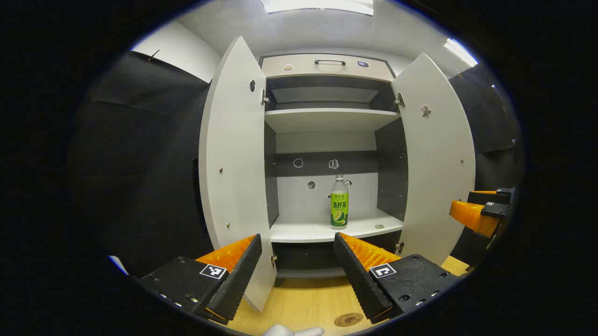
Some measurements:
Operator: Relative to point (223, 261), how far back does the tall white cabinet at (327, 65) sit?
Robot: Approx. 30.9 centimetres
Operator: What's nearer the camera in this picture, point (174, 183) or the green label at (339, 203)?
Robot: The green label at (339, 203)
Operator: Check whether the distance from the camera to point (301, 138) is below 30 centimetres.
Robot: No
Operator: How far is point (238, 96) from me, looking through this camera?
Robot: Approx. 24.1 centimetres
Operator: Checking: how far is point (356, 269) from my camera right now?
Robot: Approx. 7.7 centimetres
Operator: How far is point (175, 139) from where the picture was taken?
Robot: Approx. 61.2 centimetres
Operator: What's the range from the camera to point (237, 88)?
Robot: Approx. 23.2 centimetres
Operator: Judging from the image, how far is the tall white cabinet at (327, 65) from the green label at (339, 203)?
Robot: Approx. 54.2 centimetres
